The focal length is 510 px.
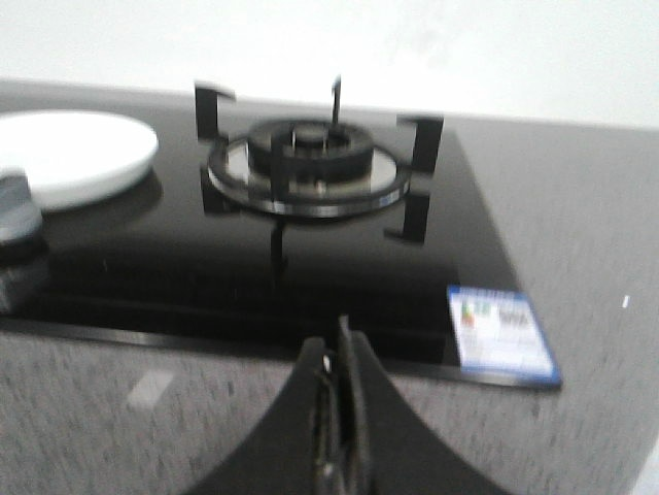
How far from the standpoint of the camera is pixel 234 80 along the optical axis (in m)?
0.696

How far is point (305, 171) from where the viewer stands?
1.303 feet

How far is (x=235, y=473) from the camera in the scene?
0.065m

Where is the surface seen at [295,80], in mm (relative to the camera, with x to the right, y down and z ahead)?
(-42, -210, 690)

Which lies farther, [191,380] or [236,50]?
[236,50]

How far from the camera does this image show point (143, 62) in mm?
692

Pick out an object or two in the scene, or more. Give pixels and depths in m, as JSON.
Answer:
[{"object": "blue label", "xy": [501, 333], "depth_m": 0.262}]

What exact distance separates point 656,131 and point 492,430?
0.638m

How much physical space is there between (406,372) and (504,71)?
21.49 inches

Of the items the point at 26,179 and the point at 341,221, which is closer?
the point at 26,179

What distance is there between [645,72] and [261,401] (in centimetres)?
67.5

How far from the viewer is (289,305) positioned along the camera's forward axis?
10.78 inches

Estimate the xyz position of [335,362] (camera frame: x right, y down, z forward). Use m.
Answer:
(0.002, 0.024, 0.098)

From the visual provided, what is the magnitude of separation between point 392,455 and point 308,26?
25.89 inches

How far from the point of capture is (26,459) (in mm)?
190

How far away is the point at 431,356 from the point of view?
24.4cm

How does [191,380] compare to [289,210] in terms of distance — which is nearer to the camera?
[191,380]

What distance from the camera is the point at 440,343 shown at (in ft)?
0.828
